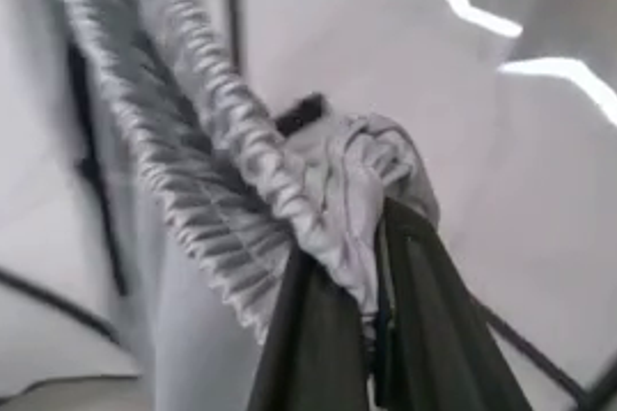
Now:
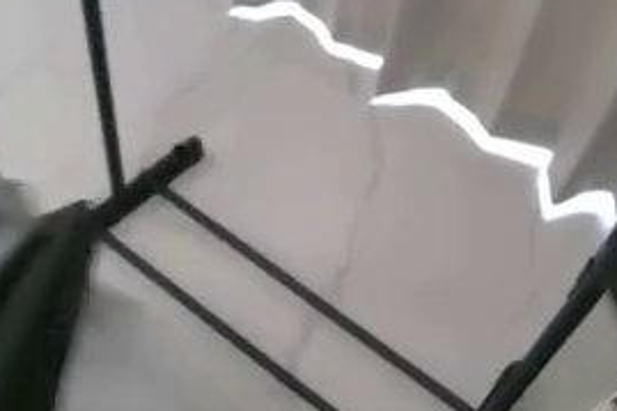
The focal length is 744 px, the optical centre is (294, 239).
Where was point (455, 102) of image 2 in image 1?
[591, 73]
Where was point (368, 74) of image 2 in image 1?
[499, 40]
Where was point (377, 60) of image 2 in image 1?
[511, 27]
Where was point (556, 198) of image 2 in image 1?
out of view
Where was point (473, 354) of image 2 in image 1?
[583, 334]
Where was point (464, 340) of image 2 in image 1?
[577, 319]
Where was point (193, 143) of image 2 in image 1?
[317, 99]
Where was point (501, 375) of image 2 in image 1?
[610, 358]
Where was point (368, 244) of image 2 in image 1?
[486, 213]
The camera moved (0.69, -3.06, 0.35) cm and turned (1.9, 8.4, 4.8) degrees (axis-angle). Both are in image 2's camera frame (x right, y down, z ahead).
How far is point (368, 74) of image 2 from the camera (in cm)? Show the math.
In image 1: (499, 40)
Lens distortion: small
Without the rotation = (499, 40) rotated by (-1.9, -8.4, -4.8) degrees = (369, 60)
Disparity in y = 60 - 74 = -14 px
Pixels from centre = 60 - 239 = -179 px
Depth = (focal length · move down - pixels from centre · move ahead) / disparity = (744 · (-3.06) - (-179) · 0.35) / (-14) = (-2276.64 - (-62.65)) / (-14) = -2213.99 / (-14) = 158.1 cm
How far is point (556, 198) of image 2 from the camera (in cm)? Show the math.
In image 1: out of view, so can't triangulate
Depth by eye ≈ 142.6 cm
